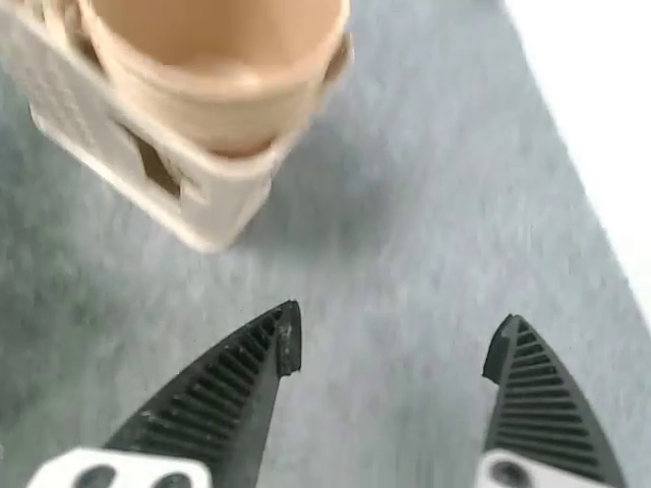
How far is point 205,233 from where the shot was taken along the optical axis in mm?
278

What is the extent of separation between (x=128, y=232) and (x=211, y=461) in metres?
0.235

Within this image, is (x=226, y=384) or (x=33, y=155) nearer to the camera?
(x=226, y=384)

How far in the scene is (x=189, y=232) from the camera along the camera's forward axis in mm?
290

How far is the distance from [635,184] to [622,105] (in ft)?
0.209

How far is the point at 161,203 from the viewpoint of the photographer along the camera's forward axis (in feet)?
0.908

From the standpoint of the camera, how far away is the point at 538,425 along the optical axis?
86 mm

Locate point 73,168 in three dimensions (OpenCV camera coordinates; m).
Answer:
(-0.159, -0.046, 0.280)

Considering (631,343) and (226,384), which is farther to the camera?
(631,343)

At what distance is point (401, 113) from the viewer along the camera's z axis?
36.4 cm

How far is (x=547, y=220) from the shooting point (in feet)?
1.287

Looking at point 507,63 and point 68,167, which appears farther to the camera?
point 507,63

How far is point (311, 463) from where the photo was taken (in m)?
0.291

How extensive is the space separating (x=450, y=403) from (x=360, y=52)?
27.4cm

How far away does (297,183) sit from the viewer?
1.067ft

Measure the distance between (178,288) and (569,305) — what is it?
308 millimetres

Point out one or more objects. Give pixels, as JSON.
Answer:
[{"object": "basket", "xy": [153, 173]}]

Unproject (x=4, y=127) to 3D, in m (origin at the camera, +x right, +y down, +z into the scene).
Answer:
(-0.197, -0.070, 0.272)
